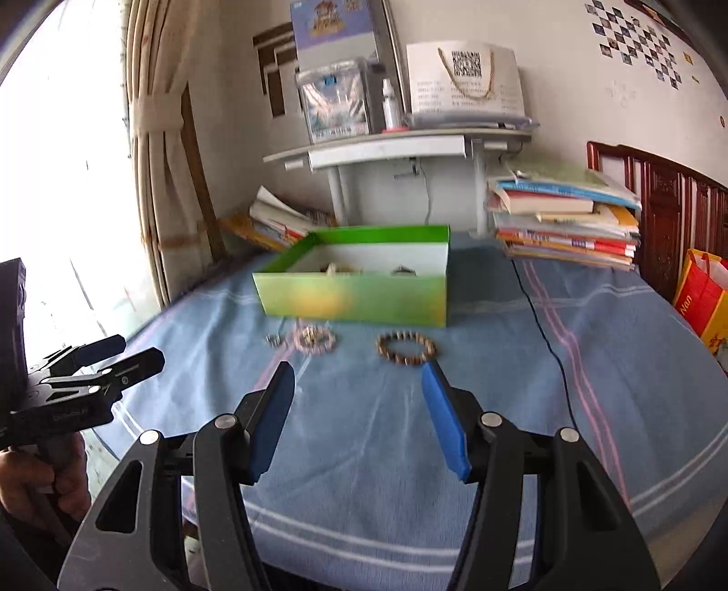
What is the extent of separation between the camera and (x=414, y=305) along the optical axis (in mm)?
335

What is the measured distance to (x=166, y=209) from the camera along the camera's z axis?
469 millimetres

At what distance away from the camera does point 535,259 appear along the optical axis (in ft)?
1.434

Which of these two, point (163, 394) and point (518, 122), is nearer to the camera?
point (163, 394)

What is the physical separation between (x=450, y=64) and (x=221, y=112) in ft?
2.011

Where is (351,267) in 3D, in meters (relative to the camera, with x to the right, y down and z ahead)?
(-0.015, -0.053, 0.524)

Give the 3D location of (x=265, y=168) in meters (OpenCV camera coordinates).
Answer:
(-0.276, -0.369, 0.725)

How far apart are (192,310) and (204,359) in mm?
195

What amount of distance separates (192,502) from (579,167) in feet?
3.013

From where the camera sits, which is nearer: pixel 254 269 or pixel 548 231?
pixel 548 231

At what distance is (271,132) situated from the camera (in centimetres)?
66.5

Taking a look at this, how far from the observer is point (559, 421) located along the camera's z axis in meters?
0.186

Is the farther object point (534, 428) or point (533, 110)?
point (533, 110)

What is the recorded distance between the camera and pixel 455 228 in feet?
2.253

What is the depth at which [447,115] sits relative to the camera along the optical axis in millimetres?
376

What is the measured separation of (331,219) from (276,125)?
324mm

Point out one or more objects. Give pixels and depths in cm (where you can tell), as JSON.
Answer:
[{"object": "brown beaded bracelet", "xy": [406, 347]}, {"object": "paler beaded bracelet", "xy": [313, 339]}, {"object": "grey shelf", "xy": [391, 148], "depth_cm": 37.3}, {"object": "open green box", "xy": [355, 298], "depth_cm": 35.6}]

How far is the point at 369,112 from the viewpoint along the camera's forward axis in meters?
0.468
